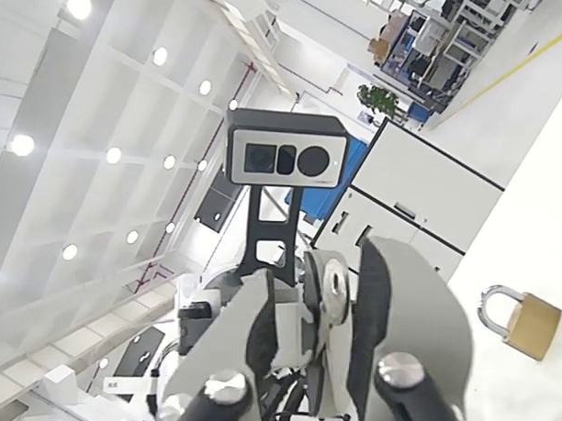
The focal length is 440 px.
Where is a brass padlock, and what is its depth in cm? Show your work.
Location: (533, 323)
Edges: (504, 342), (528, 293)
Size in pixels = √((528 − 504)² + (342 − 293)²) = 55 px
Real size ≈ 4.2 cm
Depth = focal length × real size / size in pixels = 440 × 4.2 / 55 = 33.6 cm
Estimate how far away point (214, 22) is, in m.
5.502
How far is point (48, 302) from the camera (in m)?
5.328
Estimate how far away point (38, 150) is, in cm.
404.9
